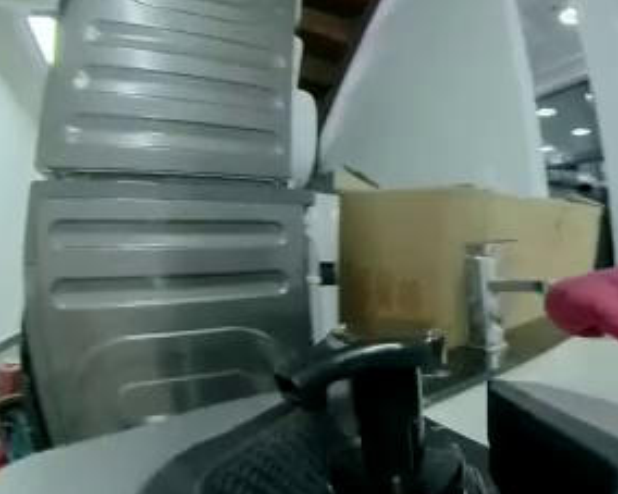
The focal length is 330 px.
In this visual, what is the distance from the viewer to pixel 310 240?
2.359 ft

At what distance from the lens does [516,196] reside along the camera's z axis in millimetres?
519

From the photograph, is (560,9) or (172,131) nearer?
(172,131)

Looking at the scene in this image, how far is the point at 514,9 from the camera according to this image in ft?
3.128

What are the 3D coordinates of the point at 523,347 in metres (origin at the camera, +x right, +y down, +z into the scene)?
(0.338, 0.171, 0.445)

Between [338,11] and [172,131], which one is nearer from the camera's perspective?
[172,131]

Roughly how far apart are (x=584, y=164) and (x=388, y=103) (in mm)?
3193

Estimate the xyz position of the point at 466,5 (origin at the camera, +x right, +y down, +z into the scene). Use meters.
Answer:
(0.624, -1.073, 1.108)

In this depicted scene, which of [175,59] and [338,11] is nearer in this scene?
[175,59]

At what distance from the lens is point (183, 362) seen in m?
0.579

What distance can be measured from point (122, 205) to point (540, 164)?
3.958 ft

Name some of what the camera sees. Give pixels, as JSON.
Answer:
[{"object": "black pump soap dispenser", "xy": [381, 490]}]

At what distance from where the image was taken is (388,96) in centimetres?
167.4

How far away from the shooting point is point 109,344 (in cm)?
53.9

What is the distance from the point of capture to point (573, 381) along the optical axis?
1.019 ft

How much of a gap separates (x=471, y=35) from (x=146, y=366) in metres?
1.538

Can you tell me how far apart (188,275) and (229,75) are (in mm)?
385

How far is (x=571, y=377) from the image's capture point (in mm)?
323
